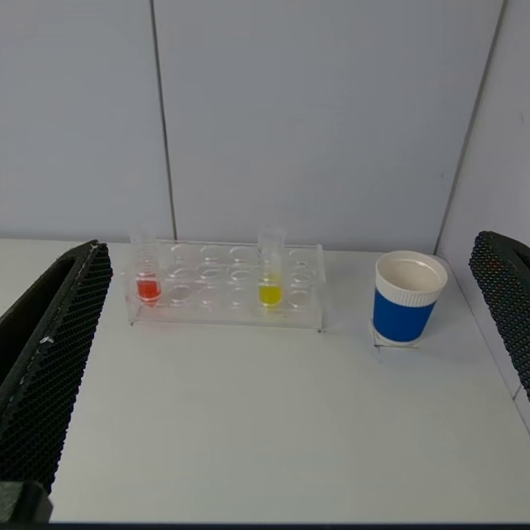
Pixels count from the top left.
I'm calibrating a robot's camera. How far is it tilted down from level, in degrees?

37°

